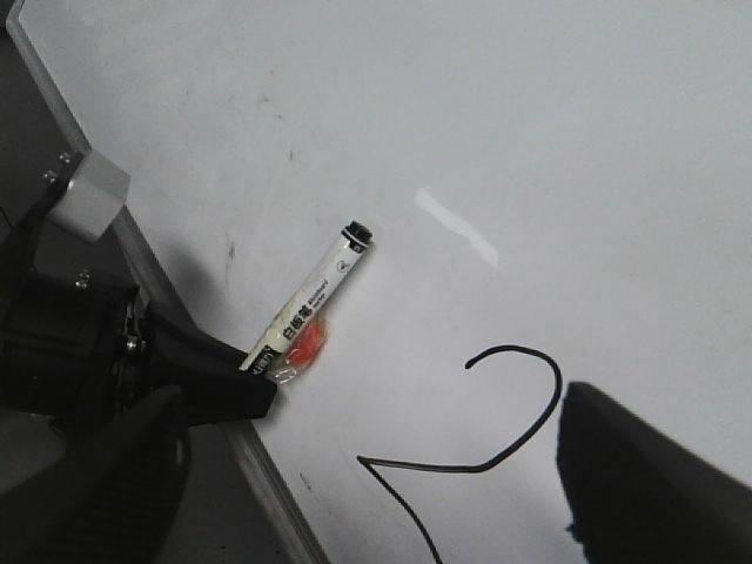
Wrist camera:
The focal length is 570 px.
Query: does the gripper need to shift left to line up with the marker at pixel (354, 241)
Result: Yep.
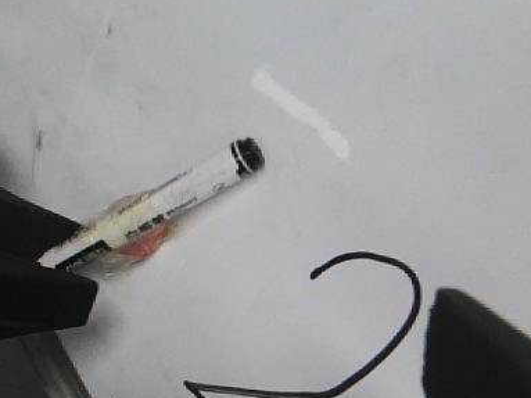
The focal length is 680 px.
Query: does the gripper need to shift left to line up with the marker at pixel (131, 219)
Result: Yep.
